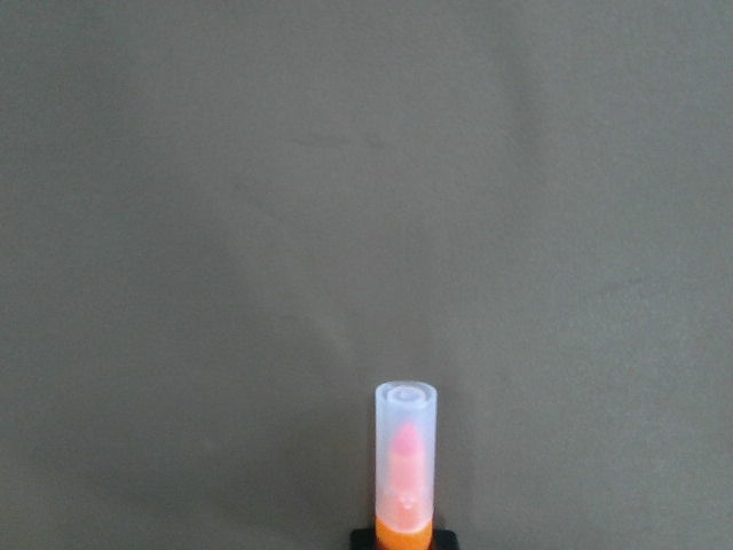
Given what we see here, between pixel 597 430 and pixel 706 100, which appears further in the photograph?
pixel 597 430

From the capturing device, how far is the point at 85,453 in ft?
0.49

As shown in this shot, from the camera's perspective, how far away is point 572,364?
0.476 feet

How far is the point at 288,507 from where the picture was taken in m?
0.15

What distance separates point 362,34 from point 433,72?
0.74 inches

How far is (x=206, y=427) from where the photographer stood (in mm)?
149

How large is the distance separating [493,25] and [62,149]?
10.8 centimetres

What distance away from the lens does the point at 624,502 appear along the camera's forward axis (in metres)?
0.15

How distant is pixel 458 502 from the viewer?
15.5cm

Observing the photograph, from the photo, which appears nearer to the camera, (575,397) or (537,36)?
(537,36)

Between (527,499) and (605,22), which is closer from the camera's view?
(605,22)

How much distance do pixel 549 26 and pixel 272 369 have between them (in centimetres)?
11.0

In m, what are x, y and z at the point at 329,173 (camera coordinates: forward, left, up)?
(0.133, 0.009, 0.026)

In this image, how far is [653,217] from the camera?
0.445 feet

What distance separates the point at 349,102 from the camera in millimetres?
129

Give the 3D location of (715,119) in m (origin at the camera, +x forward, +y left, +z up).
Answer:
(0.130, -0.085, 0.039)

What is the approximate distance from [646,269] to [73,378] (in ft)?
0.51

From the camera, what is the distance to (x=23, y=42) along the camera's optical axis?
4.93 inches

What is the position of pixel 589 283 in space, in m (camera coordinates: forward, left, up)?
(0.140, -0.058, -0.001)

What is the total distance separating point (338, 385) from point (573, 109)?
9.3cm

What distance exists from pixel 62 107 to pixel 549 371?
142 mm
